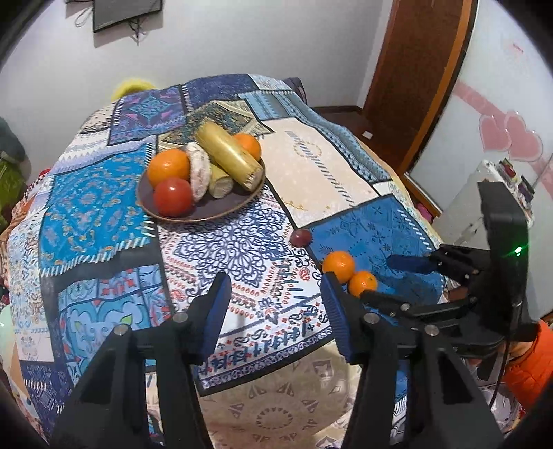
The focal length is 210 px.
Q: What's the depth of the spot at <412, 334> in this frame in cm? Answer in a sentence.
A: I'd estimate 6.2 cm.
Q: Quick one: the spot at <132, 106> nearer the lens than the plate seen at <207, 212>? True or false?
A: False.
Q: is the camera less than 12 cm away from the spot at <161, 313>
True or false?
A: False.
Q: Distance from the spot at <412, 334> to the spot at <384, 88> in cm? Tell me briefly.
A: Estimated: 223.2 cm.
Q: In this picture, how far from the camera is the spot at <384, 88> in cm? Tell me briefly.
A: Roughly 155.7 cm.
Q: How much distance separates the camera from the spot at <427, 248> in cm? Answer in a sentence.
A: That's 27.7 cm.
Q: Would the spot at <135, 85> be farther from the viewpoint than the spot at <268, 56>? True or false?
A: False.
